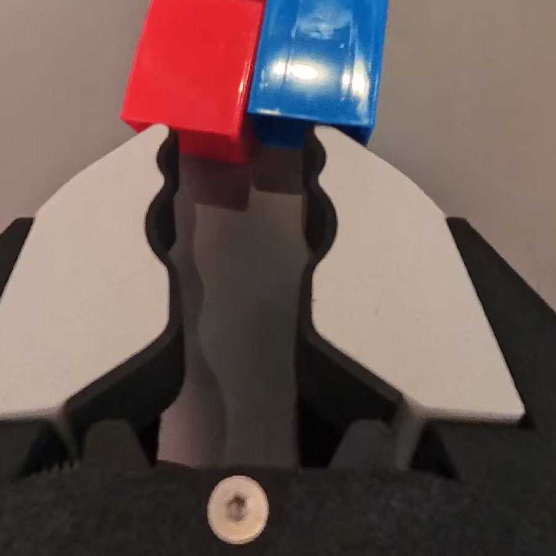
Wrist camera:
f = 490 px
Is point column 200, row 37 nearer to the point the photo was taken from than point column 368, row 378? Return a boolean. false
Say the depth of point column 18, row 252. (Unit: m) 0.08 m
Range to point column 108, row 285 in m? 0.08 m
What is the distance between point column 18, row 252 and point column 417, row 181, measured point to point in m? 0.11 m
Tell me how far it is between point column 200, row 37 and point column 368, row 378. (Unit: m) 0.09 m
